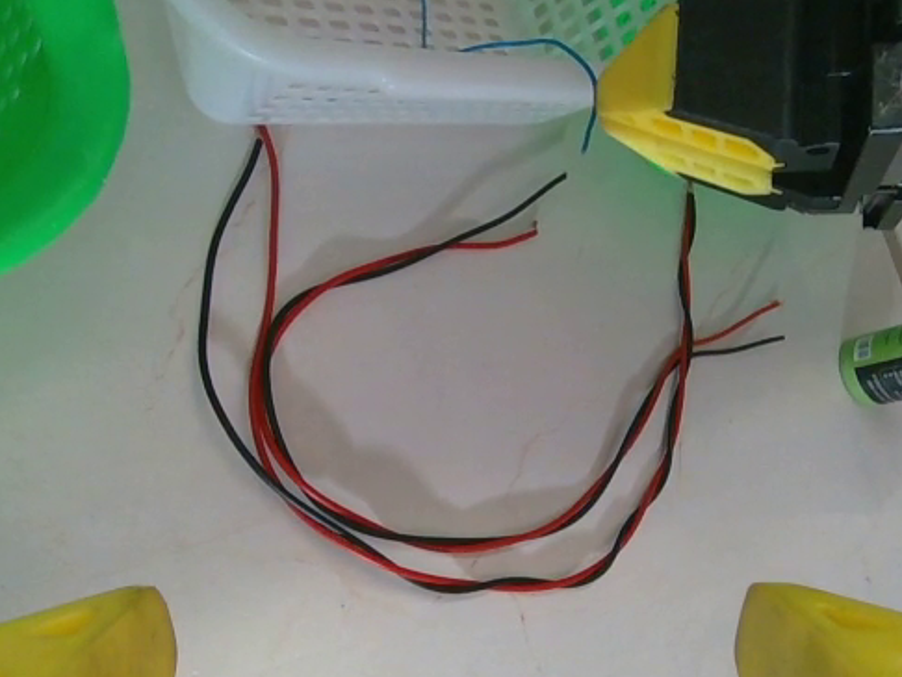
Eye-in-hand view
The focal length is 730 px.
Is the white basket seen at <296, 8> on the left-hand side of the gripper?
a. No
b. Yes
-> b
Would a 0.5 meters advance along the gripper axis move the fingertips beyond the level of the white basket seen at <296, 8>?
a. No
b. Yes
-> b
